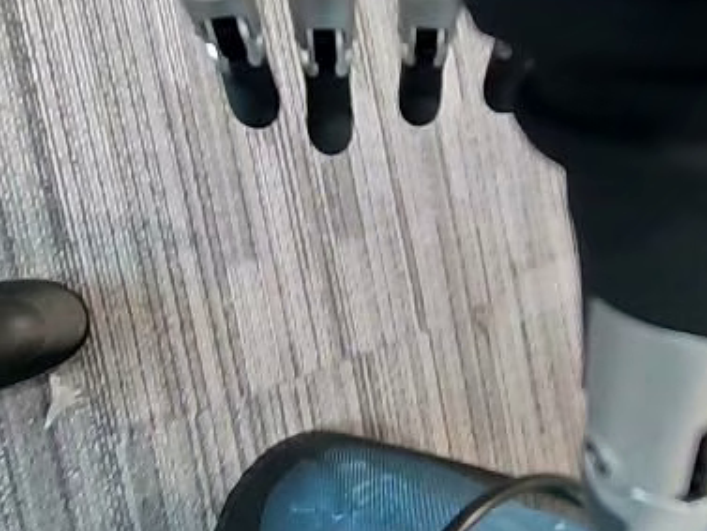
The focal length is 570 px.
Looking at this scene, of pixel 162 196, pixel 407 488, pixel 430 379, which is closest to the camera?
pixel 407 488

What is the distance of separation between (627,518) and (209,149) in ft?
1.45

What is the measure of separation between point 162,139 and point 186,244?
84 mm

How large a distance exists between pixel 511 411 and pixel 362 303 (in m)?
0.23

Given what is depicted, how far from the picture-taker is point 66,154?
42.0cm

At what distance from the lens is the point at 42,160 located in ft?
1.35

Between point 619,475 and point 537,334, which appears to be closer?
point 619,475

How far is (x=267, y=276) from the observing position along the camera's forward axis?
492 millimetres

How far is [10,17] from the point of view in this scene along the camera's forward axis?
406 millimetres

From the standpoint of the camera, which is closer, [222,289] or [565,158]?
[565,158]

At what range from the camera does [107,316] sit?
0.43 metres

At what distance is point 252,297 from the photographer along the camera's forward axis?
19.08 inches

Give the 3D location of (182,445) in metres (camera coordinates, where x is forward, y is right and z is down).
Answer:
(0.454, -0.129, 0.137)

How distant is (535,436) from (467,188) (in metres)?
0.30

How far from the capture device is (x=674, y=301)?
0.06 meters

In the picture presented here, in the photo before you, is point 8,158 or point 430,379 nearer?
point 8,158

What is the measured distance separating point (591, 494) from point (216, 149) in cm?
43.7

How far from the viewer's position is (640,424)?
70mm

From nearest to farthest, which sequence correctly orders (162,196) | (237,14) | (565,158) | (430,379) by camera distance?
1. (565,158)
2. (237,14)
3. (162,196)
4. (430,379)

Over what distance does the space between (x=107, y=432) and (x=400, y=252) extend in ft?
0.96

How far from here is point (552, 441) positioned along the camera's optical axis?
667 mm

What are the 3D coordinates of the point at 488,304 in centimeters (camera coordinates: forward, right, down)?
(62.1, 15.2, 4.2)

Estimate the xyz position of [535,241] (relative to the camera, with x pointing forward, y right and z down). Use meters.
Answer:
(0.673, 0.223, -0.031)
